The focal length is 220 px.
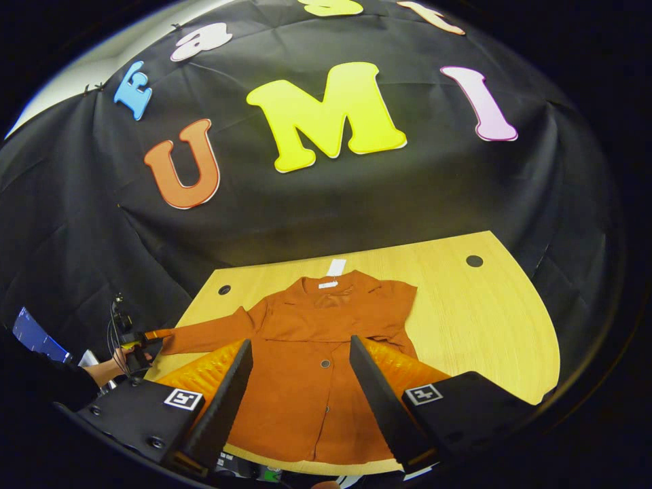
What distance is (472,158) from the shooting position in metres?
0.485

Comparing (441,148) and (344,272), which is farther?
(344,272)

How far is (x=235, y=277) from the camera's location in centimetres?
77.3

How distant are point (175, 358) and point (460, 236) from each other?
1067 millimetres

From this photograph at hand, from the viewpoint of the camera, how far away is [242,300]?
2.146ft

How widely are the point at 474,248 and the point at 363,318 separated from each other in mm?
474

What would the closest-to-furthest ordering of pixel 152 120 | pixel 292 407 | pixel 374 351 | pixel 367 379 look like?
pixel 367 379, pixel 374 351, pixel 292 407, pixel 152 120

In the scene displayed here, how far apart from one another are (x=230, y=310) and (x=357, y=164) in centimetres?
62.5

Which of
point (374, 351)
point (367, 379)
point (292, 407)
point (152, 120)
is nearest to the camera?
point (367, 379)

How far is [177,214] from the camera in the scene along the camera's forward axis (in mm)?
650

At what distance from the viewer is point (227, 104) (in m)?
0.446

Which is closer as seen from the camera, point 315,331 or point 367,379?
point 367,379

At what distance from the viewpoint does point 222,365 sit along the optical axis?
0.322 ft

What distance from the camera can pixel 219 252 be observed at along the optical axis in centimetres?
76.4

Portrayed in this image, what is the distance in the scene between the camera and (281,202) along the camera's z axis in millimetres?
624

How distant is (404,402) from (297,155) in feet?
1.969

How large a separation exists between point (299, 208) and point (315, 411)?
1.949ft

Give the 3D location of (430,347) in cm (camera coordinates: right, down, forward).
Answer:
(23.8, 25.0, 38.9)

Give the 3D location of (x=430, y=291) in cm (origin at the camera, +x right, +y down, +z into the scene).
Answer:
(28.7, 13.8, 52.9)

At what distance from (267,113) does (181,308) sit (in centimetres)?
105.9

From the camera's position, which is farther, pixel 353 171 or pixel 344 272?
pixel 344 272

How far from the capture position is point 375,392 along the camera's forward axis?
8.8 cm

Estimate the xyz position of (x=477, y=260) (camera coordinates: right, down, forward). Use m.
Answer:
(0.483, 0.052, 0.566)
